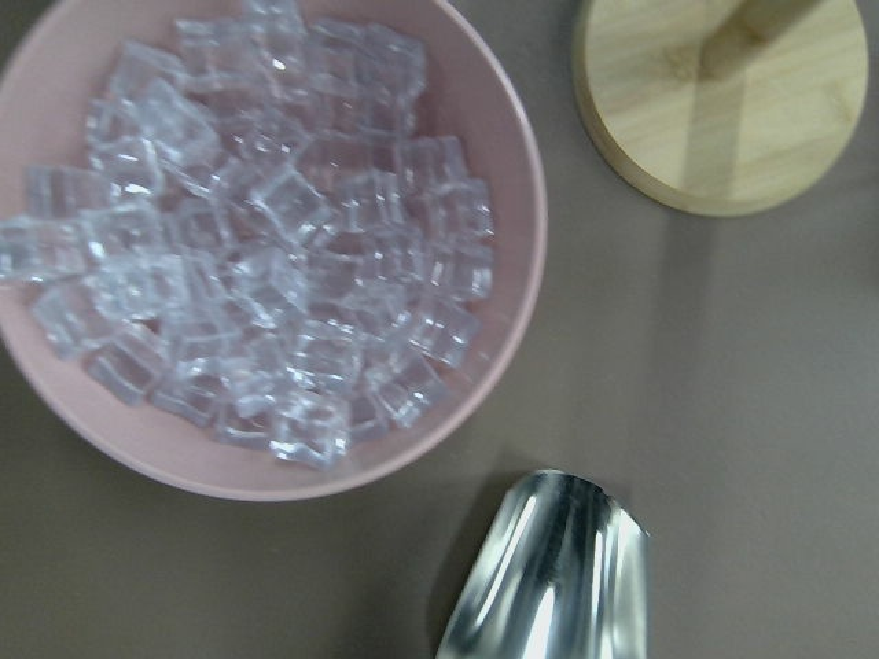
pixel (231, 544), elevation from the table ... 0.0 inches
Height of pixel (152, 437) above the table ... 2.4 inches
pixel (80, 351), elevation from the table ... 2.0 inches
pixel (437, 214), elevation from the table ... 1.3 inches
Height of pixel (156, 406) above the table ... 1.7 inches
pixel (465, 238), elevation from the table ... 1.5 inches
